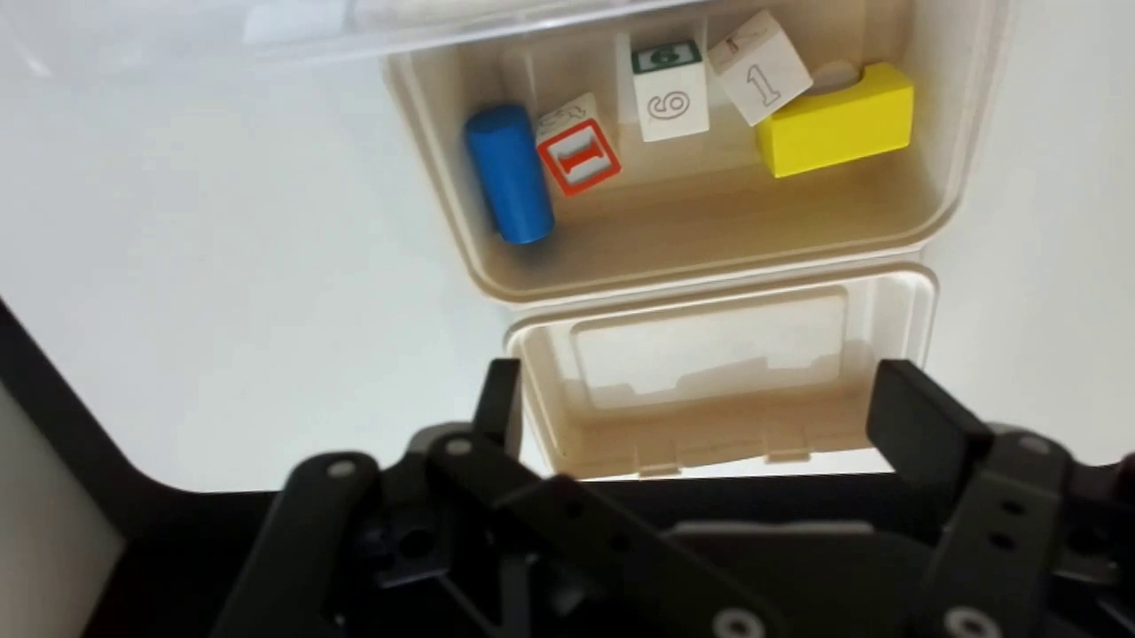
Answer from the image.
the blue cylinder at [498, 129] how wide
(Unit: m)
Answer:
Probably around 0.028 metres.
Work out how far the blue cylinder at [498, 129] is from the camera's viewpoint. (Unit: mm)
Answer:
The camera is 281 millimetres from the blue cylinder at [498, 129].
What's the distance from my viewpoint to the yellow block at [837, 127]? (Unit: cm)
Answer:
About 26.8 centimetres from the camera.
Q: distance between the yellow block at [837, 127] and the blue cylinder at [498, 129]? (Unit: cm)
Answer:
About 14.1 centimetres.
